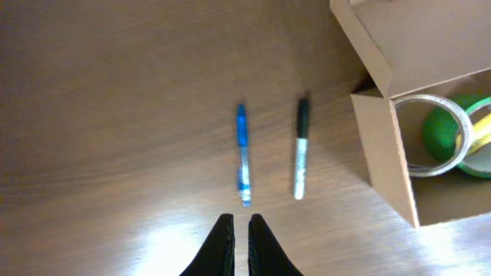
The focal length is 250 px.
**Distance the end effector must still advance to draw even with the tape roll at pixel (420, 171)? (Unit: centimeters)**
15.8cm

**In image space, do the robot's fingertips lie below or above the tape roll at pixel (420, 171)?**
below

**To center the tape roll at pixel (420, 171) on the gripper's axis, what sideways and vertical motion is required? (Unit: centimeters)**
19.2cm right, then 8.0cm down

